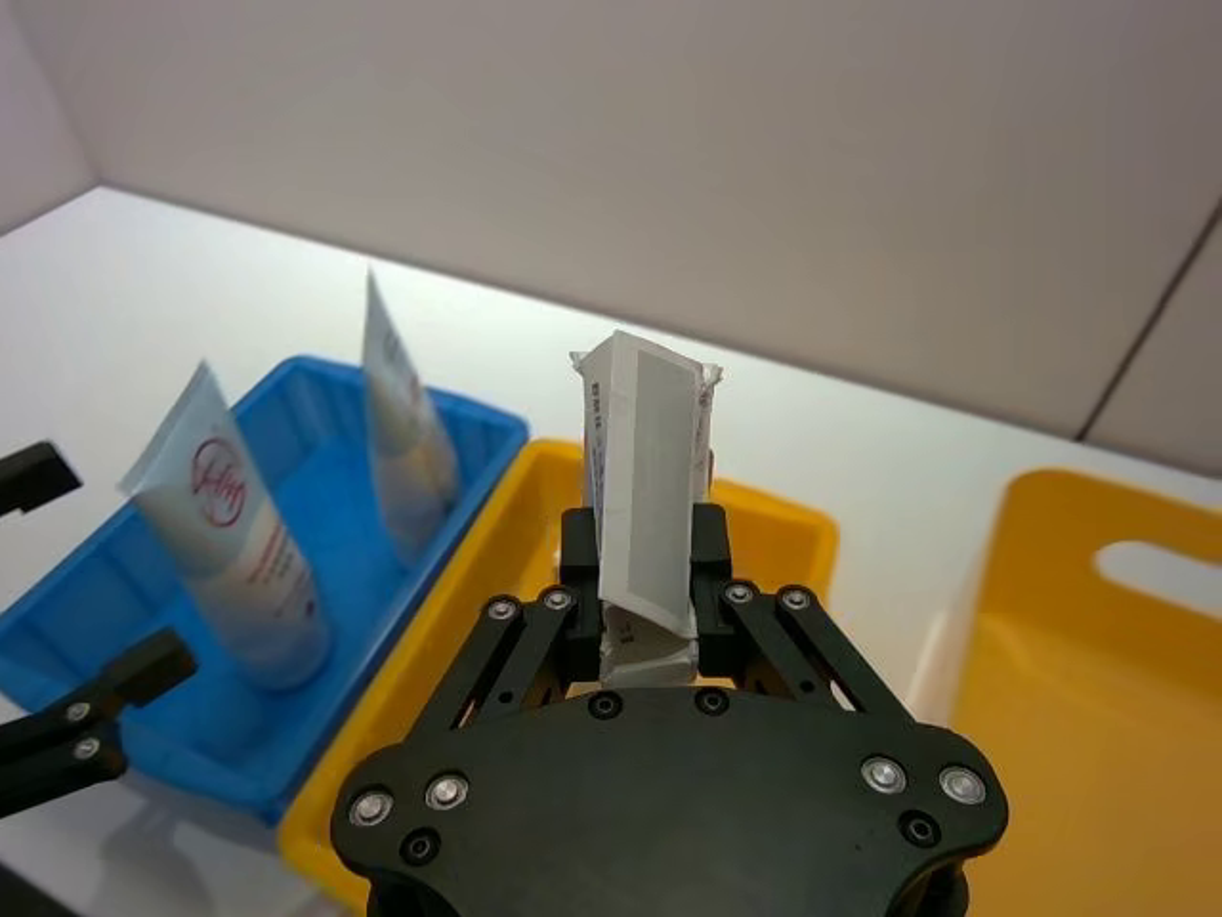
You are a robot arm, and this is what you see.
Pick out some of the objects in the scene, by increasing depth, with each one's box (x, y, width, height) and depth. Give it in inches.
white squeeze tube: [120, 363, 210, 327]; 11.8 in
blue plastic bin: [0, 357, 527, 466]; 14.9 in
yellow plastic bin: [953, 470, 269, 447]; 15.5 in
yellow plastic bin: [279, 441, 559, 472]; 16.6 in

